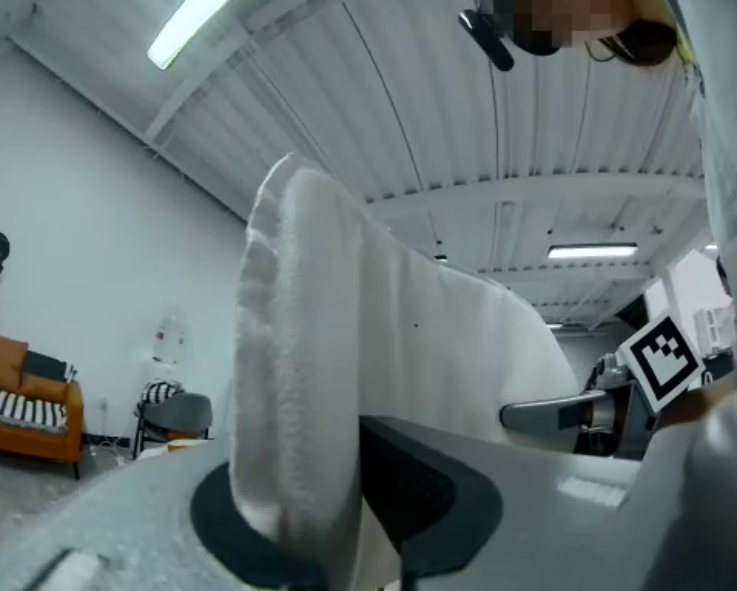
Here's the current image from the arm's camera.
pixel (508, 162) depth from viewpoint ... 1.78 metres
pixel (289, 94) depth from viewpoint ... 1.39 metres
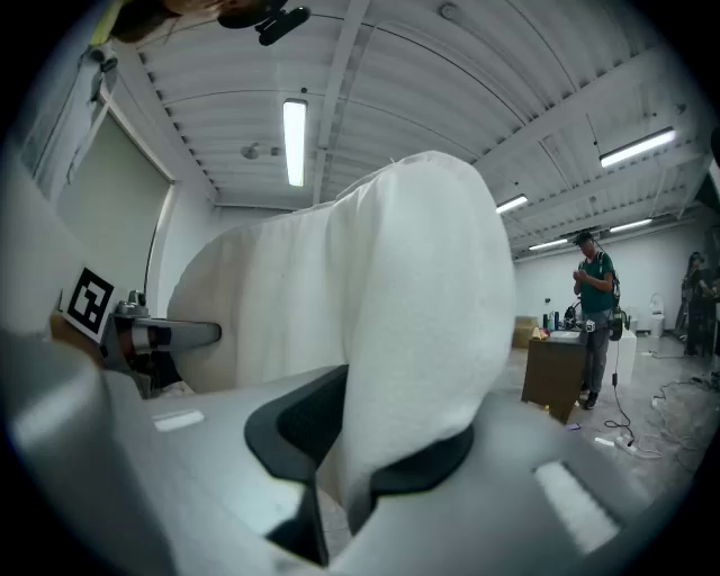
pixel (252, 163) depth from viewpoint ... 1.83 metres
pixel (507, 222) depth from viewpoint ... 2.92 metres
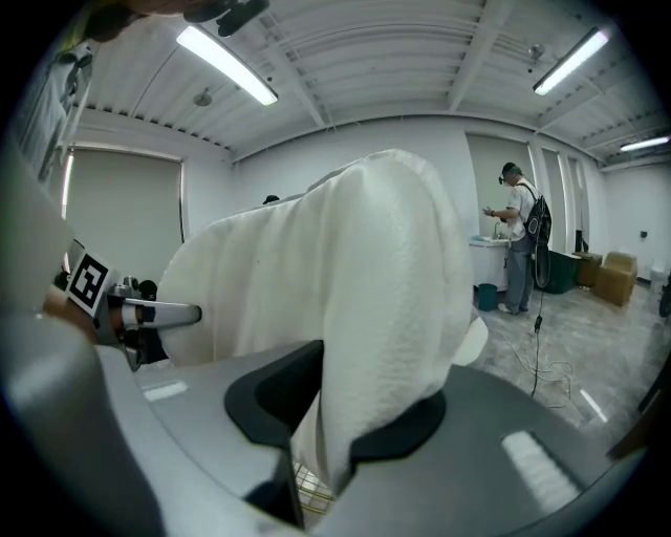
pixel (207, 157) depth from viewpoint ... 1.91 metres
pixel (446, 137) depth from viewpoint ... 1.68 metres
